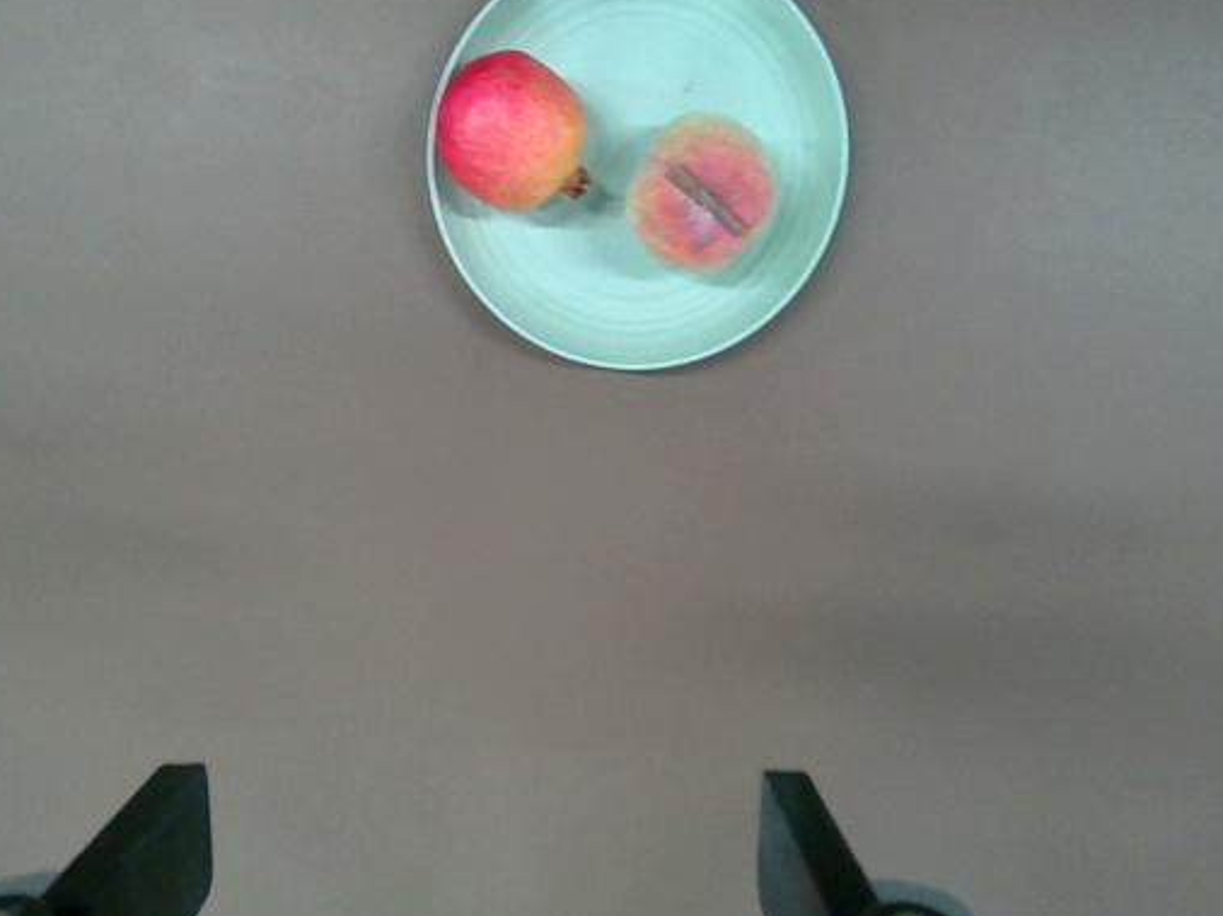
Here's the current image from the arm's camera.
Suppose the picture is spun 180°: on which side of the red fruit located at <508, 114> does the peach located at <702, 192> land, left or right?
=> left
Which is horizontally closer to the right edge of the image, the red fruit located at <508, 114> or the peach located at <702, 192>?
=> the peach
